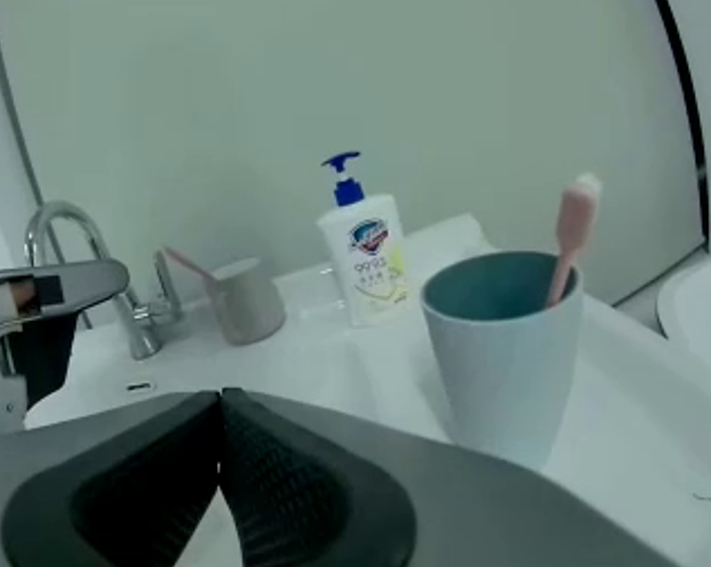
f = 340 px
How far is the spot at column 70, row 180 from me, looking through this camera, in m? 0.48 metres.
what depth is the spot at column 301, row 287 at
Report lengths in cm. Looks like 49 centimetres.
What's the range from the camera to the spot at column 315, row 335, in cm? That's 42 centimetres.
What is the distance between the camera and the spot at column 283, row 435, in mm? Maybe 81 millimetres.
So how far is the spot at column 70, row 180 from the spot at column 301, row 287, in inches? Just about 20 inches.
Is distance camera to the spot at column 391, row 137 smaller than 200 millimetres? no
